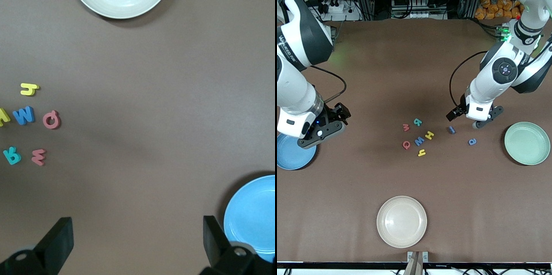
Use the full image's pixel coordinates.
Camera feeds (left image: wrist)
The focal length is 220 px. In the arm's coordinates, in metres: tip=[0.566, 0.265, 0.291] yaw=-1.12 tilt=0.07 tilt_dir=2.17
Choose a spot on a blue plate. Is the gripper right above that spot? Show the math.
Blue plate: pixel (273, 215)
Going straight down, the gripper lands at: (156, 149)
Error right in the picture ≈ 0.241 m
Error up in the picture ≈ -0.137 m
Picture right, in the arm's axes = (cos(yaw), sin(yaw)) = (cos(-1.12), sin(-1.12)) = (0.436, -0.900)
Picture up, in the arm's axes = (-sin(yaw), cos(yaw)) = (0.900, 0.436)
Move = error right × picture right + error up × picture up = 0.241 × (0.436, -0.900) + (-0.137) × (0.900, 0.436) = (-0.018, -0.277) m
New position = tip + move = (0.566, 0.265) + (-0.018, -0.277) = (0.548, -0.012) m
Length of the move = √((-0.018)² + (-0.277)²) = 0.278 m
Lined up (within 0.02 m)? 0.278 ≥ 0.02, so no
